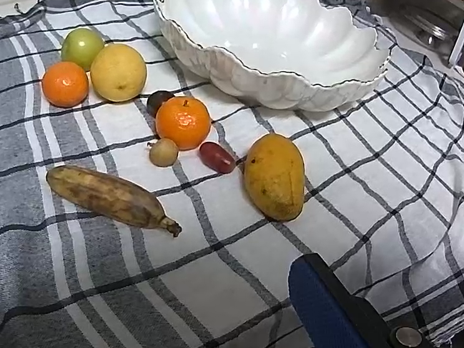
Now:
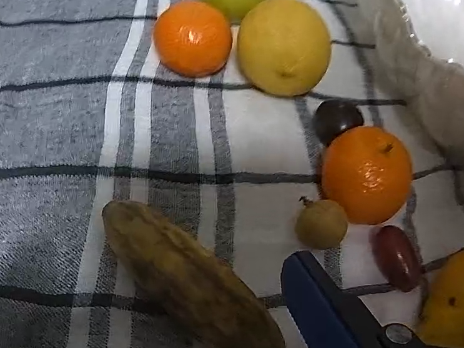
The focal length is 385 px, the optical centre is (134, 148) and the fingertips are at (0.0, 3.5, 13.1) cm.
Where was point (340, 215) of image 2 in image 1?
[170, 143]
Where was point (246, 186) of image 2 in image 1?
[117, 150]
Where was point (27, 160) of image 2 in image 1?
out of view
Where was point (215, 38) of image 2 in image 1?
[78, 80]
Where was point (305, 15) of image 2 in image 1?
[126, 51]
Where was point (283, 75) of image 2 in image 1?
[120, 88]
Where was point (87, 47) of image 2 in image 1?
[4, 107]
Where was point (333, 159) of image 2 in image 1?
[160, 119]
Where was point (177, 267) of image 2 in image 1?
[91, 180]
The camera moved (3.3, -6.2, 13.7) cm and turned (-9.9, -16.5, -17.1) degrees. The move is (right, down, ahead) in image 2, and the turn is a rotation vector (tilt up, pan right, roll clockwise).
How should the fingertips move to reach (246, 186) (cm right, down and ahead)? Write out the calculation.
Same point in image 1: (117, 150)
Lens distortion: small
Corrected for the turn = (117, 150) rotated by (9.9, 16.5, 17.1) degrees = (239, 94)
Parallax in y = 94 − 186 = -92 px
Pixels from centre = 94 − 148 = -54 px
Depth = (focal length × move down − pixels from centre × move ahead) ÷ parallax = (385 × (-6.2) − (-54) × 13.7) ÷ (-92) = (-2387 − (-739.8)) ÷ (-92) = -1647.2 ÷ (-92) = 17.9 cm
Right of the camera ≈ 5.4 cm
Down from the camera ≈ 1.8 cm
From the fingertips = (right, down, depth) − fingertips = (5.4, 1.8, 17.9) − (0.0, 3.5, 13.1) = (5.4, -1.7, 4.8) cm
Between the fingers? no
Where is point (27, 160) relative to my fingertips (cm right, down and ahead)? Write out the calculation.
Same point in image 1: out of view, so can't triangulate
Depth ≈ 18.2 cm
Right of the camera = (x − centre x) × depth ÷ focal length = (27 − 134) × 18.2 ÷ 385 = -5.1 cm
Down from the camera = (y − centre y) × depth ÷ focal length = (160 − 148) × 18.2 ÷ 385 = 0.6 cm
From the fingertips = (right, down, depth) − fingertips = (-5.1, 0.6, 18.2) − (0.0, 3.5, 13.1) = (-5.1, -2.9, 5.1) cm
Between the fingers? no
